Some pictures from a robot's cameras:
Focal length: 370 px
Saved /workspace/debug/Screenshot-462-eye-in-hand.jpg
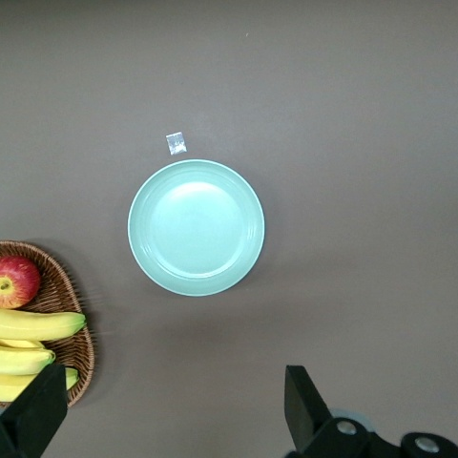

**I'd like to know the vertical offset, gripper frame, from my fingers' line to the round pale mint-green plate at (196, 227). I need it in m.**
0.037 up

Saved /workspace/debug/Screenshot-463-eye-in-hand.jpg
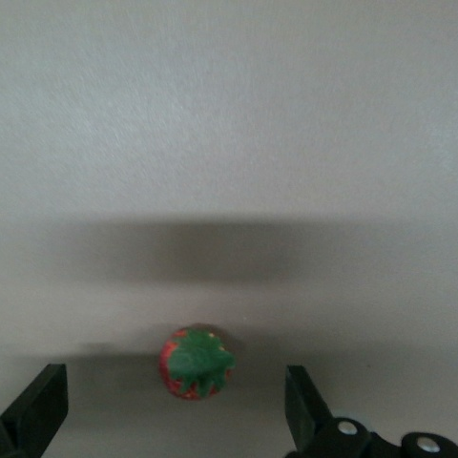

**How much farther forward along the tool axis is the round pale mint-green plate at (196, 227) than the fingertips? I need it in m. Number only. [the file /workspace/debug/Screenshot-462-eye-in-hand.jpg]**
0.388

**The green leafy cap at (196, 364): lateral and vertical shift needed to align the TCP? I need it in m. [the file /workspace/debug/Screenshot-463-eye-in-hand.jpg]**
0.009 right, then 0.010 up

